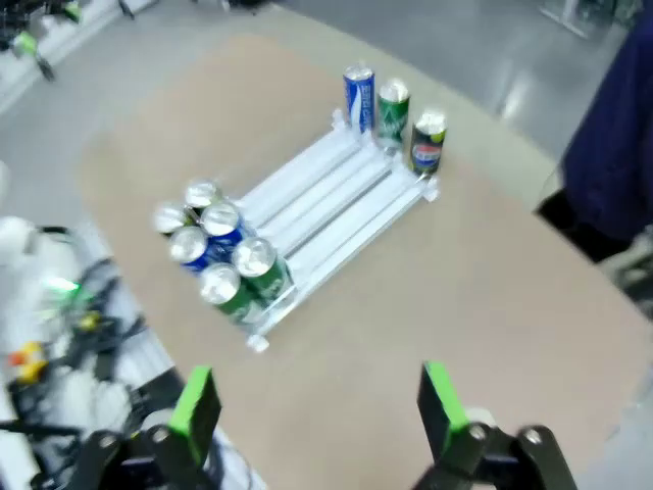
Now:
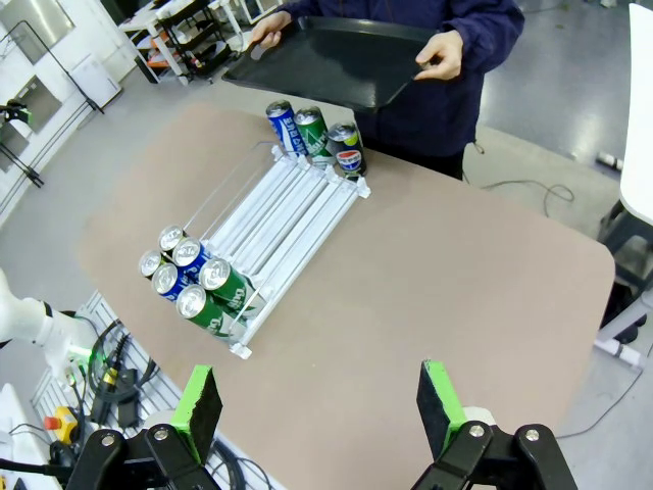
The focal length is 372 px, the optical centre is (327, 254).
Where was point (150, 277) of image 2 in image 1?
[168, 235]
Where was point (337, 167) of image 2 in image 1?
[406, 158]
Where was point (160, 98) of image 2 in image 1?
[197, 18]
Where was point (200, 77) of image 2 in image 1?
[244, 5]
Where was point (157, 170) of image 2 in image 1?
[190, 100]
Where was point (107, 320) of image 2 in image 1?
[96, 252]
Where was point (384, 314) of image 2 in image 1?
[426, 340]
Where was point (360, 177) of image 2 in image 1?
[432, 177]
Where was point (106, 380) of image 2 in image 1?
[87, 324]
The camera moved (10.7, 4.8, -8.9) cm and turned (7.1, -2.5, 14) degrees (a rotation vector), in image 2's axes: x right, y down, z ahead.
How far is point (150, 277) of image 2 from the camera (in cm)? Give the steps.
Match in image 1: (168, 235)
Lens distortion: too large to triangulate
Depth by eye ~ 58.8 cm
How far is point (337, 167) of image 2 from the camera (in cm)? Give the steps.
Match in image 1: (406, 158)
Lens distortion: small
With the camera's turn undone = (406, 158) rotated by (-7.1, 2.5, -14) degrees = (401, 187)
Parallax in x = 401 - 337 = 64 px
Pixels from centre = 401 - 327 = 74 px
Depth = (focal length * move right - pixels from centre * move ahead) / parallax = (372 * 10.7 - 74 * (-8.9)) / 64 = (3980.4 - (-658.6)) / 64 = 4639 / 64 = 72.5 cm
